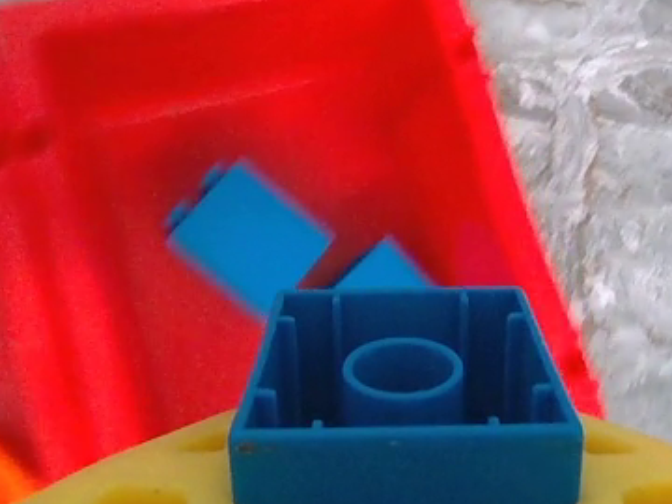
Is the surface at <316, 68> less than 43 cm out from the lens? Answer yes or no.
Yes

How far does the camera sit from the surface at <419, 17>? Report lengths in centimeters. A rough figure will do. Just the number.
20

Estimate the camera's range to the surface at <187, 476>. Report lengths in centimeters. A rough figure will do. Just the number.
8

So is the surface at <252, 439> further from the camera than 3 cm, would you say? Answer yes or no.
Yes

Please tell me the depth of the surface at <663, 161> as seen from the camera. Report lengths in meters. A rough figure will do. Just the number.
0.29

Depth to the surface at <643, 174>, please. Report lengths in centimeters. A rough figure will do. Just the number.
29

